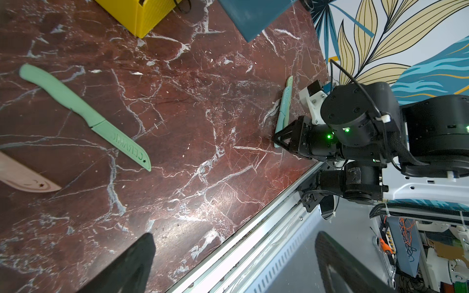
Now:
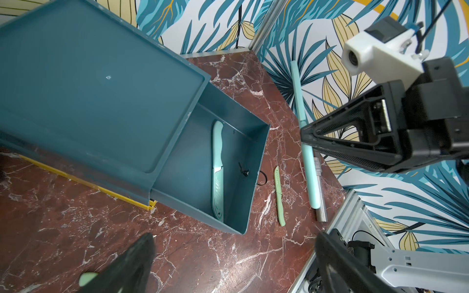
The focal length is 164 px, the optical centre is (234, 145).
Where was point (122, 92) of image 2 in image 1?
out of view
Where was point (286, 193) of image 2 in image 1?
[295, 107]
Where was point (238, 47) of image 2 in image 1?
out of view
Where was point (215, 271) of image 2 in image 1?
[209, 144]
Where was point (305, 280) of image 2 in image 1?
[296, 191]
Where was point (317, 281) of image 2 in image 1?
[308, 194]
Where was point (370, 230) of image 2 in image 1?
hidden
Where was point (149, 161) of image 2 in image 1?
out of view
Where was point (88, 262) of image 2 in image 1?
[37, 57]
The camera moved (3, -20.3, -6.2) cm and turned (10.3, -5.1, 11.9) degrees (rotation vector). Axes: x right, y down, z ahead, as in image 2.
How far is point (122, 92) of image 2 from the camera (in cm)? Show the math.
Same point in image 1: out of view, so can't triangulate
Depth ≈ 19.7 cm
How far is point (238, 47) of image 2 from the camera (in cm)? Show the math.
Same point in image 1: out of view, so can't triangulate
Depth ≈ 73.7 cm
